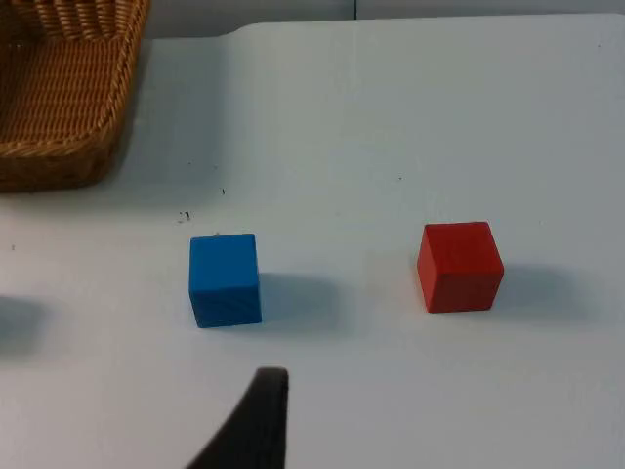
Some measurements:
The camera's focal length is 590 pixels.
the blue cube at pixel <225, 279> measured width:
4.9 cm
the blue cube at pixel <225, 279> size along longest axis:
6.9 cm
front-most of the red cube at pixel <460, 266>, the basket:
the red cube
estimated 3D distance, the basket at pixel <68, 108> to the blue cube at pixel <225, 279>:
32.9 cm
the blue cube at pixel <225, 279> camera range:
42.0 cm
